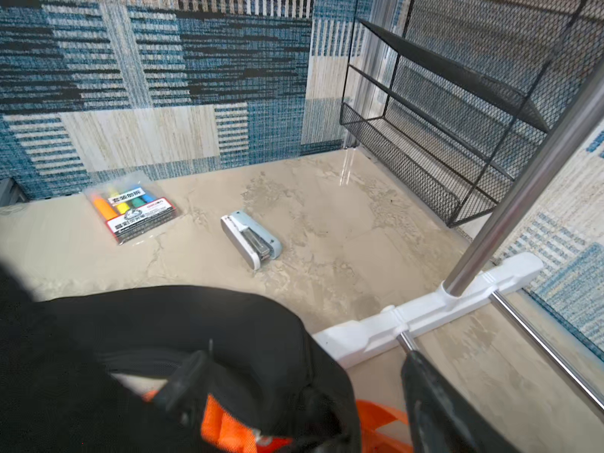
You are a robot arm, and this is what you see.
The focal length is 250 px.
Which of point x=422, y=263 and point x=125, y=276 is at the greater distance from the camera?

It would be point x=422, y=263.

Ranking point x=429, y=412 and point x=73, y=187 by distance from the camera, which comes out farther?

Point x=73, y=187 is more distant.

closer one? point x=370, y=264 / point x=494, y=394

Point x=494, y=394, I think.

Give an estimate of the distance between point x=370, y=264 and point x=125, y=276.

About 14.2 in.

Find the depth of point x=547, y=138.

Roughly 8.0 in.

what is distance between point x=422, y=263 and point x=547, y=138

My estimate is 10.2 in.

